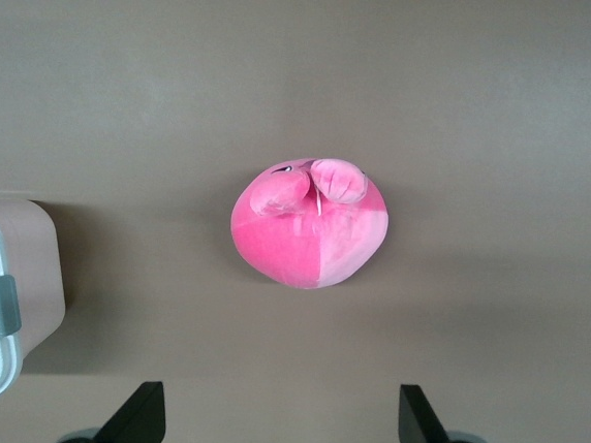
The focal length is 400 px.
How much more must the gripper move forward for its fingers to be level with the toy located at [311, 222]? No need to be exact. Around 24 centimeters forward.
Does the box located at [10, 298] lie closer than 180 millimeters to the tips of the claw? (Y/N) N
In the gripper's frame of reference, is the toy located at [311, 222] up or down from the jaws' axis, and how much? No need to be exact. You'd move 6 centimeters up.
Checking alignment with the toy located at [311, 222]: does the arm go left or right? I'd say right.
